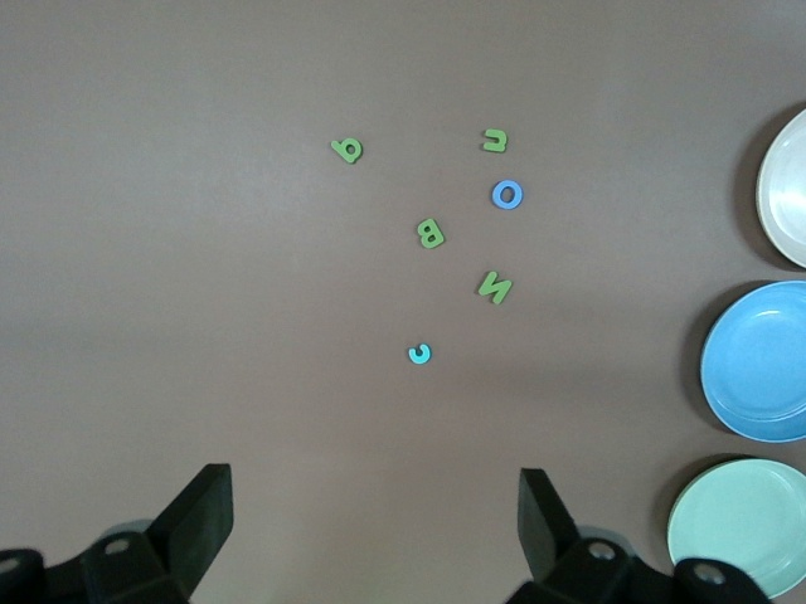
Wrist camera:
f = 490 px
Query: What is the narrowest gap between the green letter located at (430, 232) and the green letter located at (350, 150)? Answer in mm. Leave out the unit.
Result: 104
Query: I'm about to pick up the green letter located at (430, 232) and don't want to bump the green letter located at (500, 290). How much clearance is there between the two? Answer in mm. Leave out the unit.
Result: 66
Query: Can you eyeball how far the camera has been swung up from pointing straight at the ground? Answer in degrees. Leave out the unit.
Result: 8
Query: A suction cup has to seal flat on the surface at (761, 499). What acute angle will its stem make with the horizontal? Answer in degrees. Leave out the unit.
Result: 89
